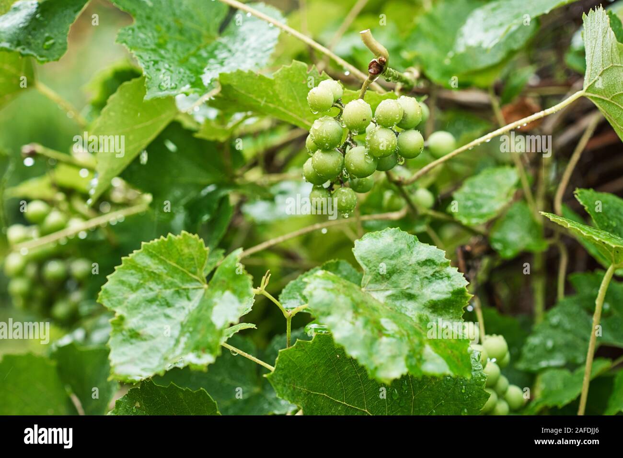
Work out how far the vine stem located at 493,136 is from the camera's viewpoint. Round it.
42 cm.

Give the depth of the grape leaf located at 362,394 relative to the camera. Round it.
42 cm.

how far apart the grape leaf located at 362,394 and the vine stem located at 493,136
Round it.
15 cm.

How far is the bunch of green grapes located at 370,155 to point 385,277? Round it.
6 cm.

is point 512,330 behind point 385,277 depth-wise
Return a boolean.
True

